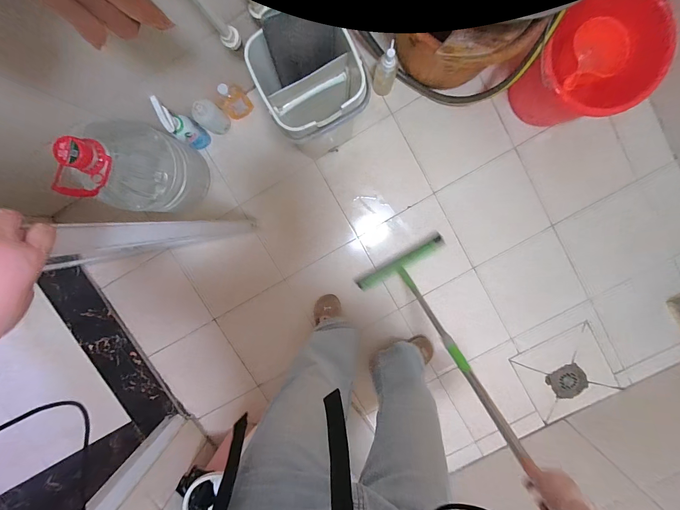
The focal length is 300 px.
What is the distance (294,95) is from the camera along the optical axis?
0.728 m

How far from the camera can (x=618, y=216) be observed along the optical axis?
105.6cm

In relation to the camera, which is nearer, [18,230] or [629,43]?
[18,230]

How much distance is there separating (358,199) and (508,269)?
588 mm

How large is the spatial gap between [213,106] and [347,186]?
48.4 cm

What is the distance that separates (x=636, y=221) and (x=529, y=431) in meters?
0.827

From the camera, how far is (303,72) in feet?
2.266

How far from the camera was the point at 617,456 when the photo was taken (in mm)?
913

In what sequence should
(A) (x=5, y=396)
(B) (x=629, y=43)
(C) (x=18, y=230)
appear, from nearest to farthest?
(C) (x=18, y=230), (B) (x=629, y=43), (A) (x=5, y=396)

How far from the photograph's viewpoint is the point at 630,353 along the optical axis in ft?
3.540

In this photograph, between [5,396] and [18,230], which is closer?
[18,230]

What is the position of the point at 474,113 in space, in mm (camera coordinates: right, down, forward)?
(437, -460, 979)

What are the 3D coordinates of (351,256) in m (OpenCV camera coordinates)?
(0.040, 0.005, 1.081)

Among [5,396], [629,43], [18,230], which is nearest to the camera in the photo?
[18,230]

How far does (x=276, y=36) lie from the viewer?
61.3 cm

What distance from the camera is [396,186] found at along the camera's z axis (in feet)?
3.404

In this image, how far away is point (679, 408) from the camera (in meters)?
0.967

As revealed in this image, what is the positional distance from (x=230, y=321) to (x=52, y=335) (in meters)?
0.591

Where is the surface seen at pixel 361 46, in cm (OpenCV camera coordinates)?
(6.4, -62.6, 90.4)

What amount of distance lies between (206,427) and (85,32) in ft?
3.977

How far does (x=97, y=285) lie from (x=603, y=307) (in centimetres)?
181.3

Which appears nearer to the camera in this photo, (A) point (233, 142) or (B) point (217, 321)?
(A) point (233, 142)

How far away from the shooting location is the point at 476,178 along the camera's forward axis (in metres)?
1.052
